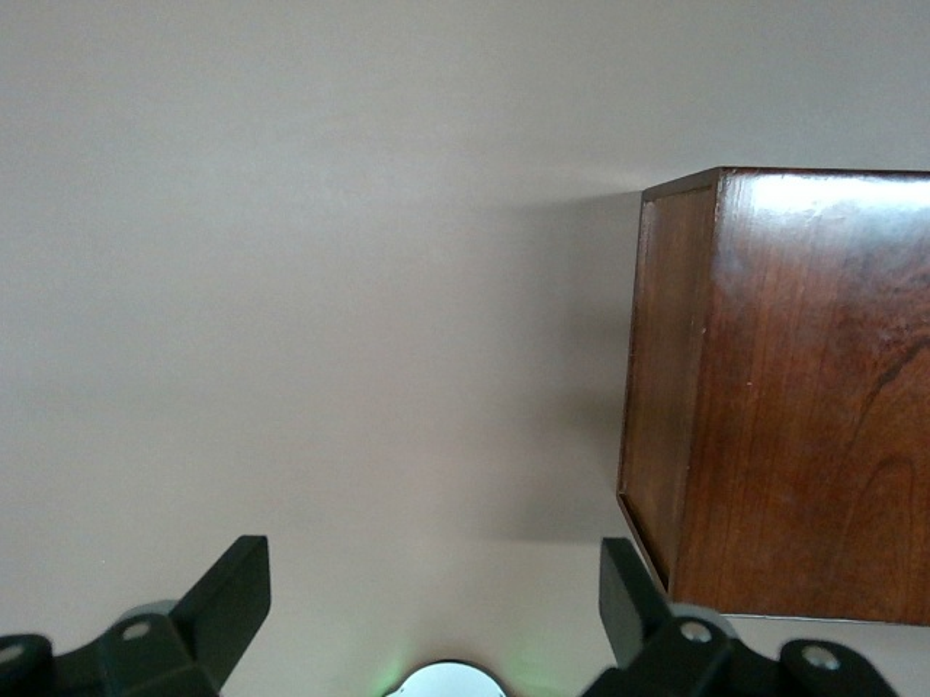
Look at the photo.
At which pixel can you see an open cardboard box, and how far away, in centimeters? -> I can't spot any open cardboard box.
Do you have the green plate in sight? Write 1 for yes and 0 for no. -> 0
At which pixel can you see the box, and how far away, in centimeters? -> (785, 392), 40.9 cm
